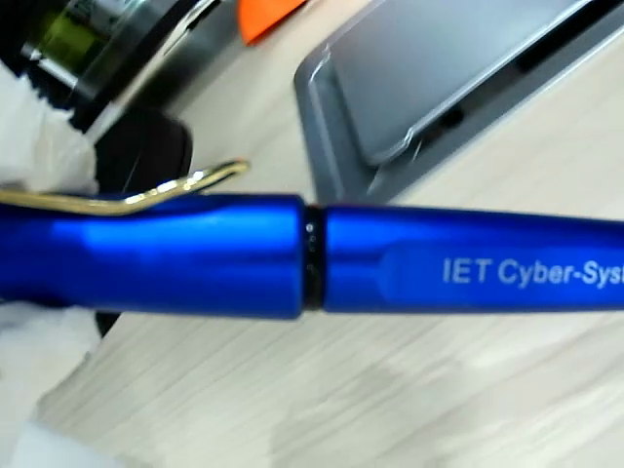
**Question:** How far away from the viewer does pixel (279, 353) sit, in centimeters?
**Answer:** About 16.3 centimeters.

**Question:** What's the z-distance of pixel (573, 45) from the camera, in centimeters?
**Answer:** About 13.6 centimeters.

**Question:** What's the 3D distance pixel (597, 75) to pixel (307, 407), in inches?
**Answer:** About 4.4 inches.

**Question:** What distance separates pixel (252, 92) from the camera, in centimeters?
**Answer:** About 27.3 centimeters.

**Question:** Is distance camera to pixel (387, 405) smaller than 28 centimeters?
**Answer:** Yep.

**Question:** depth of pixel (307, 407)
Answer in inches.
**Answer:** About 5.7 inches.

